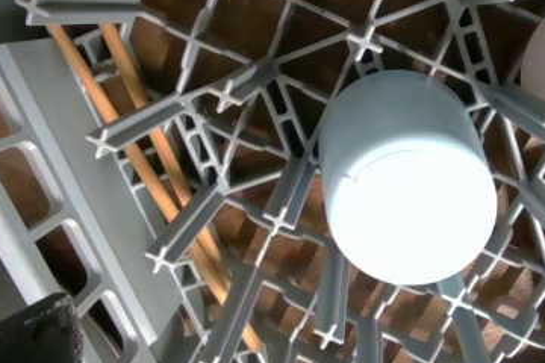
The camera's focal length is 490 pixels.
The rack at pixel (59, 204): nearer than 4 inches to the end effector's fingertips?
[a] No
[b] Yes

a

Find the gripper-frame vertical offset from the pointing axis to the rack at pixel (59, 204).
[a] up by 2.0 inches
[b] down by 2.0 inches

b

